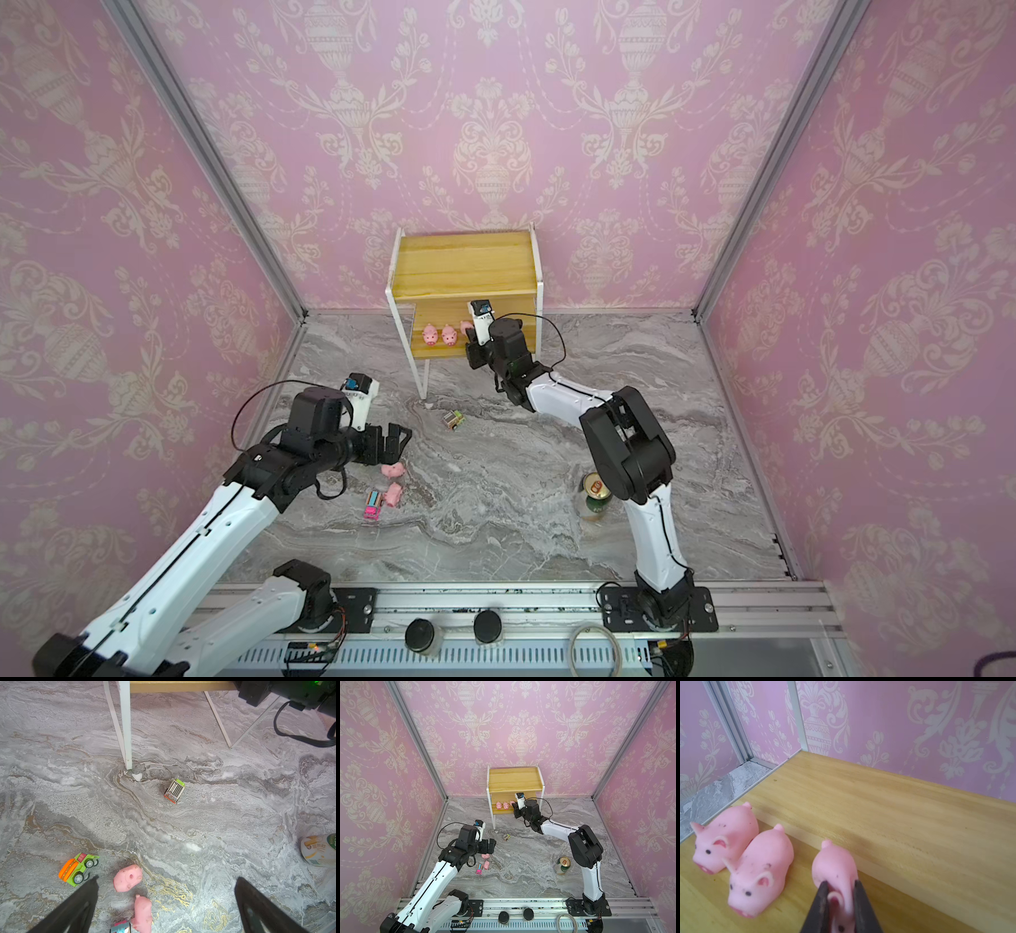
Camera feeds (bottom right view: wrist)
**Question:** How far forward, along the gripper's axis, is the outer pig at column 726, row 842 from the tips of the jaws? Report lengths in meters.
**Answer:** Around 0.023 meters forward.

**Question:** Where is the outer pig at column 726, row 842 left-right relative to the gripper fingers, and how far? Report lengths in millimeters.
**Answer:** From here, 74 millimeters to the left.

